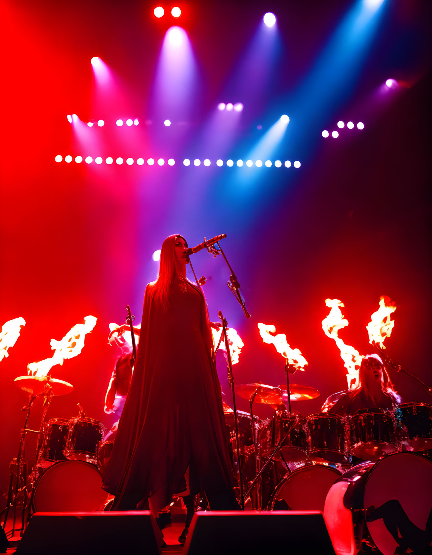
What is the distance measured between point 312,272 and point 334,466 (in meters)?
4.34

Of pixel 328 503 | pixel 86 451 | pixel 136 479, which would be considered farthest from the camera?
pixel 86 451

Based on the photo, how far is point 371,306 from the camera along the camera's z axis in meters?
7.66

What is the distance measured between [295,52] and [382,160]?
2919 mm

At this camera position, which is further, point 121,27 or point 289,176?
point 289,176

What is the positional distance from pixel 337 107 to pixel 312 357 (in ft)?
17.5

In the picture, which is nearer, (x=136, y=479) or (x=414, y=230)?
(x=136, y=479)

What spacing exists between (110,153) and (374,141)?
5728 mm

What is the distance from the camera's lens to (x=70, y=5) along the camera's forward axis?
21.0ft

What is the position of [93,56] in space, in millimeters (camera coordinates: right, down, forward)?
(-2339, -4238, 7152)

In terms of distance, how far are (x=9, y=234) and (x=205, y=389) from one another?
617 centimetres

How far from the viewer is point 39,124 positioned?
24.9 feet

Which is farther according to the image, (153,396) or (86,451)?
(86,451)

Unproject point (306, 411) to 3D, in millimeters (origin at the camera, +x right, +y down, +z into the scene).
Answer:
(1696, 2502, 6984)

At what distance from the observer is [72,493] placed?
422 centimetres

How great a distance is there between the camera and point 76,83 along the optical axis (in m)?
7.41

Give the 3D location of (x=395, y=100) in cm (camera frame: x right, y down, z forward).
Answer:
(391, -385, 815)

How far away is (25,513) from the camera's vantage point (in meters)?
4.50

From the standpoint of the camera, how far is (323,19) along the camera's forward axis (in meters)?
6.87

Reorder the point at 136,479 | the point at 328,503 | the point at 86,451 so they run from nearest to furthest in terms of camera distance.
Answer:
the point at 136,479 < the point at 328,503 < the point at 86,451

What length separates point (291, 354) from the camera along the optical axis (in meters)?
6.99

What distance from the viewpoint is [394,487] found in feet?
9.38

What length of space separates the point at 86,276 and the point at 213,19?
5284 millimetres
